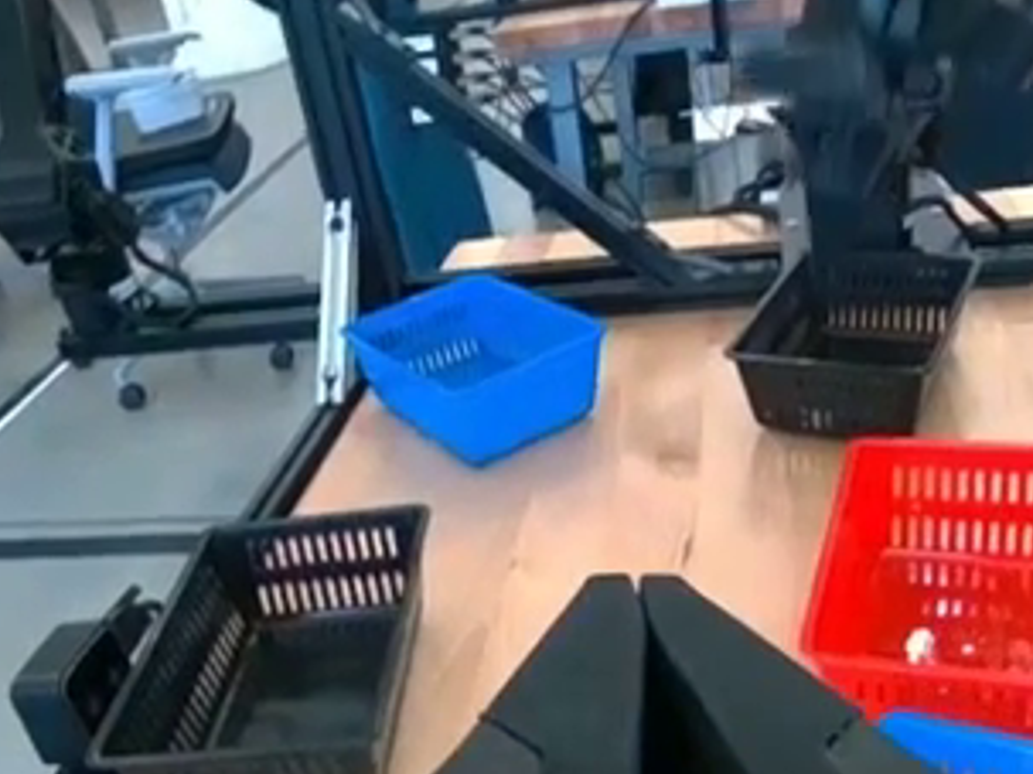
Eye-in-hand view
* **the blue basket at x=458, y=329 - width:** 13 cm
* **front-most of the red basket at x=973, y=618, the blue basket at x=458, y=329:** the red basket
